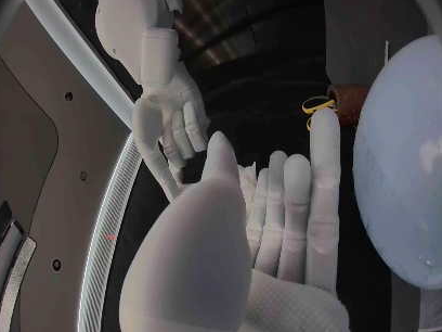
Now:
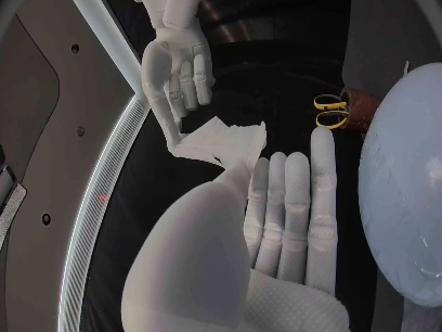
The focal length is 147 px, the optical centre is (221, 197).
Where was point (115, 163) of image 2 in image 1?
[119, 201]
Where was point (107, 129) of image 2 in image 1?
[109, 169]
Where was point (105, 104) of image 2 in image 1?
[104, 146]
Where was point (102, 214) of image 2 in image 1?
[111, 253]
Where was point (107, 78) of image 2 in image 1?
[103, 120]
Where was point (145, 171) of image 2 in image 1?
[150, 205]
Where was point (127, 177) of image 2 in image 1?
[132, 213]
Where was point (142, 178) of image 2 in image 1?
[147, 212]
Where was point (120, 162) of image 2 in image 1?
[125, 199]
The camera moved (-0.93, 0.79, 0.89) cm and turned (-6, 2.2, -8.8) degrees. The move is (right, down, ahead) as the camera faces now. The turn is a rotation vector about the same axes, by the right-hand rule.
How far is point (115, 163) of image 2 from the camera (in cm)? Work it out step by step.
In image 1: (119, 201)
Lens distortion: too large to triangulate
Depth by eye ≈ 107.3 cm
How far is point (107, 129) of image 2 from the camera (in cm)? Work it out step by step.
In image 1: (109, 169)
Lens distortion: too large to triangulate
Depth by eye ≈ 96.7 cm
